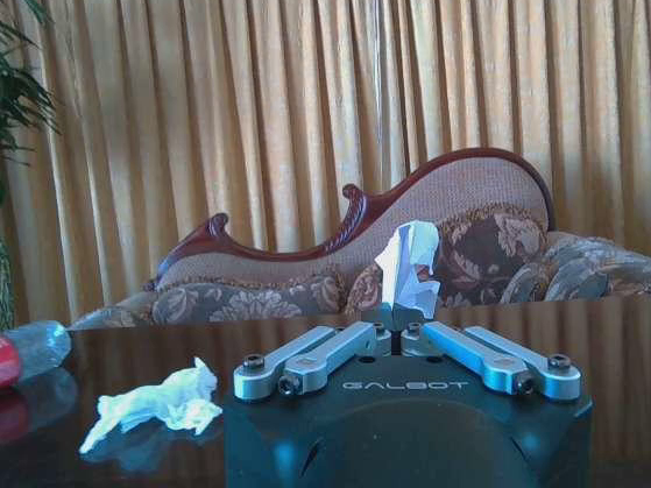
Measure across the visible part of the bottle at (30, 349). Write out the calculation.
True size ≈ 5.9 cm
Edge pixels: (23, 326), (38, 372)
Size in the image = √((38 - 23)² + (372 - 326)²) = 48 px
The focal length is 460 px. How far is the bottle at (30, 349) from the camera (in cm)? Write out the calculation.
Depth = focal length × true size / size in the image = 460 × 5.9 / 48 = 56.5 cm
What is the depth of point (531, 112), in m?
2.39
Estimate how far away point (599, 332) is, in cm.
55.7
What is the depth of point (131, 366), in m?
0.56
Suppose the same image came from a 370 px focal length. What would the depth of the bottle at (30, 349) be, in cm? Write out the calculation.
Depth = focal length × true size / size in the image = 370 × 5.9 / 48 = 45.5 cm
